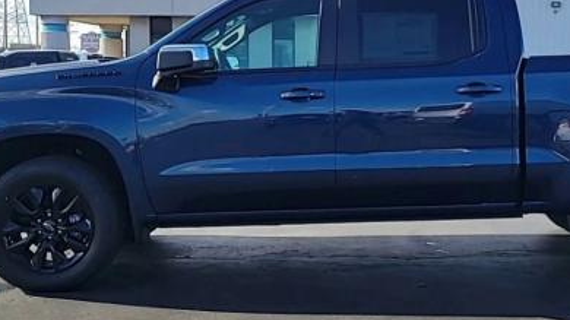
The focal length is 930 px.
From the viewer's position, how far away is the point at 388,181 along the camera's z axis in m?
6.11

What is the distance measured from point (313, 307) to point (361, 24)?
1.92 meters

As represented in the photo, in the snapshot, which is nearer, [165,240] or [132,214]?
[132,214]

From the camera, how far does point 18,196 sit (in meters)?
6.36

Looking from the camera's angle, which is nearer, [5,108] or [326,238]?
[5,108]

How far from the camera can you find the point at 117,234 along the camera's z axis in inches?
251

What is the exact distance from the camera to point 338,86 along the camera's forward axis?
611 cm

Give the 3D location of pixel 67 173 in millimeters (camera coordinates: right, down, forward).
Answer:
(-1431, 86, 6307)

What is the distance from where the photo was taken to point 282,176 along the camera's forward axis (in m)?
6.12

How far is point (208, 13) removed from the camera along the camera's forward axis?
628 cm

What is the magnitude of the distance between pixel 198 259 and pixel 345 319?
7.15ft

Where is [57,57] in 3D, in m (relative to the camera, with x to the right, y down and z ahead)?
(-5.55, -2.51, 23.31)

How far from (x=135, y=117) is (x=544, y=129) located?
2688 millimetres

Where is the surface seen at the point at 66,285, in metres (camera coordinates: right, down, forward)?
(-1.47, 0.85, 6.44)

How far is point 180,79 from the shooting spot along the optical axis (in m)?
6.15

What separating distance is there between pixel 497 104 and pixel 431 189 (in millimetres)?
707

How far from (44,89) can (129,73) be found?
21.9 inches

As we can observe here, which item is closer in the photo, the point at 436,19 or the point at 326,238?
the point at 436,19

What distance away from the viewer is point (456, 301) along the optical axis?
20.1ft

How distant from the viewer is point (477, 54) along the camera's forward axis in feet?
20.2

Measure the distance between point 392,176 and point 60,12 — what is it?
35361 mm
